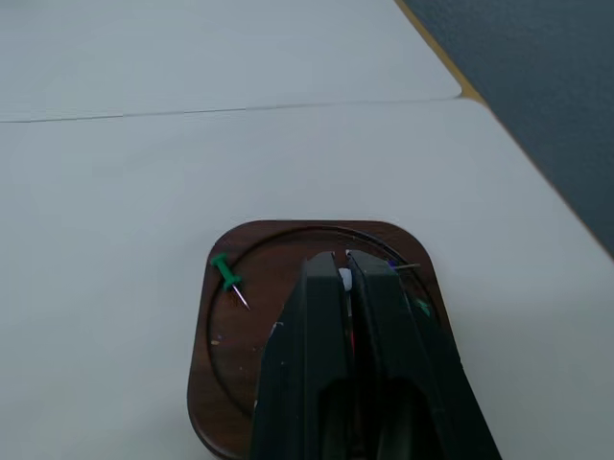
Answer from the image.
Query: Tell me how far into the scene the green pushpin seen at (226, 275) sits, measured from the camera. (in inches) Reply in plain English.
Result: The green pushpin seen at (226, 275) lies at roughly 6.1 inches from the camera.
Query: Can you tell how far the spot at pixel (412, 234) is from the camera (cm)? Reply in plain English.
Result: In camera coordinates, the spot at pixel (412, 234) has a depth of 19.5 centimetres.
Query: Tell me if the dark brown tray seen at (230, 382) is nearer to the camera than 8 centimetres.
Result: no
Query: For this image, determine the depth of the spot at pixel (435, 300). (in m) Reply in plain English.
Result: In camera coordinates, the spot at pixel (435, 300) has a depth of 0.156 metres.
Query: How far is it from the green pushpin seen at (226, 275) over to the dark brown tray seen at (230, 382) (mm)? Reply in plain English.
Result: Taking depth into account, the green pushpin seen at (226, 275) and the dark brown tray seen at (230, 382) are 42 millimetres apart.
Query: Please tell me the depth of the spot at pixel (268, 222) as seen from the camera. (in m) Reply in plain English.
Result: The spot at pixel (268, 222) appears at a camera distance of 0.176 metres.
